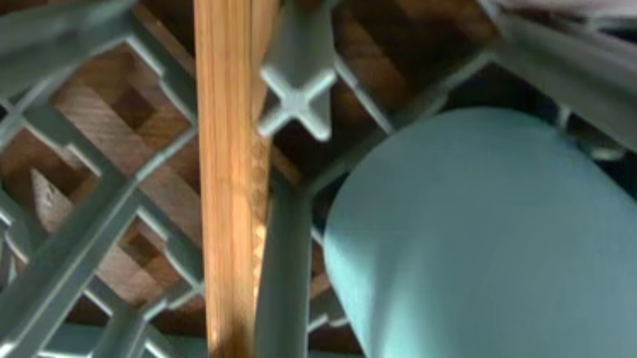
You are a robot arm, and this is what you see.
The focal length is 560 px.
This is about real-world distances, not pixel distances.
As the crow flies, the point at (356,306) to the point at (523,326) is 1.9 inches.
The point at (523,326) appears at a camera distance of 3.6 inches.
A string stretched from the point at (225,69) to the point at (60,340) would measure 6.5 inches.
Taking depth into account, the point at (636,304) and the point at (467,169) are 1.7 inches apart.
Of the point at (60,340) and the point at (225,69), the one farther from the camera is the point at (60,340).
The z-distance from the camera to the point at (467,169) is 4.9 inches.
